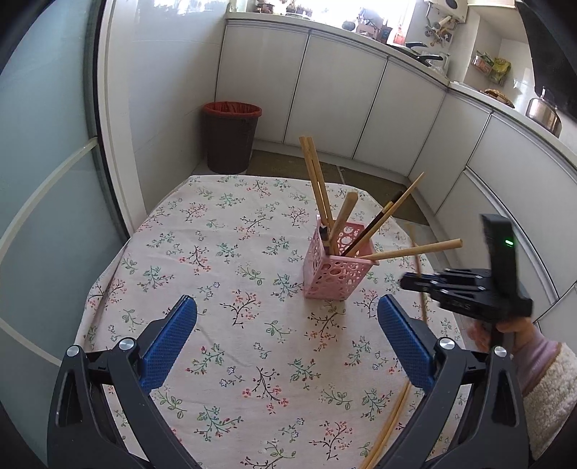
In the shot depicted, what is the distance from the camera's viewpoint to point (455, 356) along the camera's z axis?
0.05 meters

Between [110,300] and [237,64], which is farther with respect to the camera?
[237,64]

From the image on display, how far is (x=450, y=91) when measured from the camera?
2.528ft

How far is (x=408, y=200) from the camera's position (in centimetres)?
118.2

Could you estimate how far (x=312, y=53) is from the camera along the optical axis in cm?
77.5

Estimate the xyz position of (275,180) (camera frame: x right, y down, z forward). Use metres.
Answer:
(-0.030, -0.127, 0.500)

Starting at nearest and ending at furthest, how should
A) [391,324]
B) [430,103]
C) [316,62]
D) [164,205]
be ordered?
1. [391,324]
2. [164,205]
3. [316,62]
4. [430,103]

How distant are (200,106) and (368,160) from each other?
0.95 metres

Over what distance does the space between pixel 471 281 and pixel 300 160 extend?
1103 mm

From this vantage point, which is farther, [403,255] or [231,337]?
[231,337]

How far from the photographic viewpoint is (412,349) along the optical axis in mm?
71

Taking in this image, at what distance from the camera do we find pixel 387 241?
455 millimetres

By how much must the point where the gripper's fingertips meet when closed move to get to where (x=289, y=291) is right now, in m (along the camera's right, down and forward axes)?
(0.001, 0.047, 0.193)

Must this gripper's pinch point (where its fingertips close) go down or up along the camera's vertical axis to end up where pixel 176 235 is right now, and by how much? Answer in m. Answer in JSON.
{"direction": "up", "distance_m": 0.036}

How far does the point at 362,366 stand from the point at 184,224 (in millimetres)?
373

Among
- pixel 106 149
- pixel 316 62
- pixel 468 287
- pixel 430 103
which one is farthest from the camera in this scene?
pixel 430 103

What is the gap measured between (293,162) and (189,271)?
38.83 inches

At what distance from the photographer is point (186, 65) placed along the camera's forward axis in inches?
21.20

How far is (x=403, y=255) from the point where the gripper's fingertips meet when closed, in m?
0.15

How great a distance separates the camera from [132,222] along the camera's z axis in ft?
1.11

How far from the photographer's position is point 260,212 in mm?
428

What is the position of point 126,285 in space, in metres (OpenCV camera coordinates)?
(-0.241, 0.073, 0.259)

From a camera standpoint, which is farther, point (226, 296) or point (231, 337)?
point (226, 296)

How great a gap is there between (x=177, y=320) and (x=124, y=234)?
34.6 centimetres

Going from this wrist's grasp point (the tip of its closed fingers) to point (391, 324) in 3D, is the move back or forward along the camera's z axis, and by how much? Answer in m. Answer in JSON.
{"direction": "back", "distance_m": 0.039}

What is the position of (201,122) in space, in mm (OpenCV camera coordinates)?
(-401, -521, 864)

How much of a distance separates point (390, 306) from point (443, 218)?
108.8 centimetres
